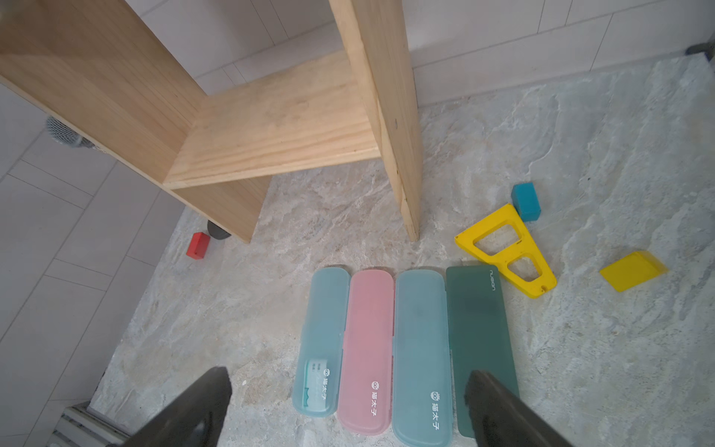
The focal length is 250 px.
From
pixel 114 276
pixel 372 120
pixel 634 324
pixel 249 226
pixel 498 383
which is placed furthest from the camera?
pixel 114 276

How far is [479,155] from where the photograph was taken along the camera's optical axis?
456 millimetres

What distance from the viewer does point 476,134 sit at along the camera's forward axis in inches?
18.78

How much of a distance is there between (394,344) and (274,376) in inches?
8.75

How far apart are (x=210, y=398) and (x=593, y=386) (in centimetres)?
39.9

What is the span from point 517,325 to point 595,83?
0.415m

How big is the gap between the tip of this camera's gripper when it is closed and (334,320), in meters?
0.340

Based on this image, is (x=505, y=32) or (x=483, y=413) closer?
(x=483, y=413)

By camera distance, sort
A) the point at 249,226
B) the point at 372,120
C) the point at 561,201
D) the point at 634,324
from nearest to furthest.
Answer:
1. the point at 372,120
2. the point at 634,324
3. the point at 561,201
4. the point at 249,226

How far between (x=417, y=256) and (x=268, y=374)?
1.067 feet

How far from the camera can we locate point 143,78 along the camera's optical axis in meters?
0.388

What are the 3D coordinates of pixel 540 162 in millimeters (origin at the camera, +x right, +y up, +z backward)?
(316, 111, -409)

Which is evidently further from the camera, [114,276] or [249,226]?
[114,276]

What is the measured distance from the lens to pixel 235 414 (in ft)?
1.429

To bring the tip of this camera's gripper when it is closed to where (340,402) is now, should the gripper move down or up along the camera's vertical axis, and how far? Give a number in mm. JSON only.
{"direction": "down", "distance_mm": 184}

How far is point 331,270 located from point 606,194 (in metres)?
0.429

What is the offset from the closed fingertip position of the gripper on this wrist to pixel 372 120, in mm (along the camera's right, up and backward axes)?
(23, 151, -141)

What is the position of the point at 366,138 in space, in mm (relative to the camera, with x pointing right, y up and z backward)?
(22, 99, -275)

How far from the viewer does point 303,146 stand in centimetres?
31.3

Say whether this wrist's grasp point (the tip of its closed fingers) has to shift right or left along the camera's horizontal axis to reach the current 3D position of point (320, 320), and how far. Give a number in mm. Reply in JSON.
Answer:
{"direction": "left", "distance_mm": 47}

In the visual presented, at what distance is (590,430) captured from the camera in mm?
272

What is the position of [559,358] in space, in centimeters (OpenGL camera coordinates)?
(26.0, -14.0, -30.6)

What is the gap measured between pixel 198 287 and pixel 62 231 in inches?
13.67

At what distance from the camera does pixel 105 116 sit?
13.66 inches

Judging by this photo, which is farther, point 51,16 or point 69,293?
point 69,293

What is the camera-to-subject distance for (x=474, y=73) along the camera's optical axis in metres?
0.496

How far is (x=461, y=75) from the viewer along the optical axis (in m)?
0.501
